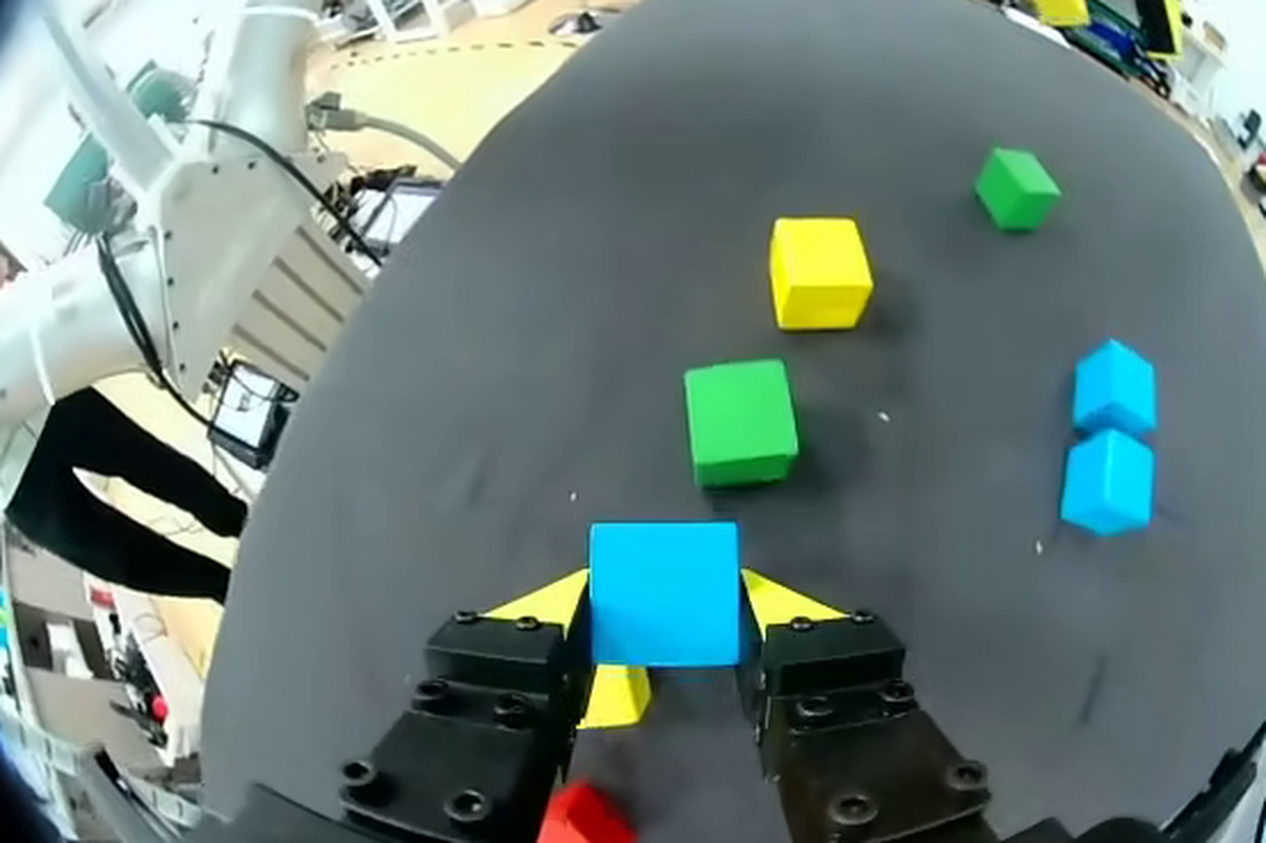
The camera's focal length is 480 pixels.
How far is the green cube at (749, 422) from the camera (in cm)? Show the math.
Real size ≈ 2.9 cm
Edge pixels: (690, 428), (793, 418)
Size in pixels = √((793 − 690)² + (428 − 418)²) = 103 px
Depth = focal length × real size / size in pixels = 480 × 2.9 / 103 = 13.5 cm
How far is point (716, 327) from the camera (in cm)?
18.0
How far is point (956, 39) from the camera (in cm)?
27.1
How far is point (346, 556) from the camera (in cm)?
15.5
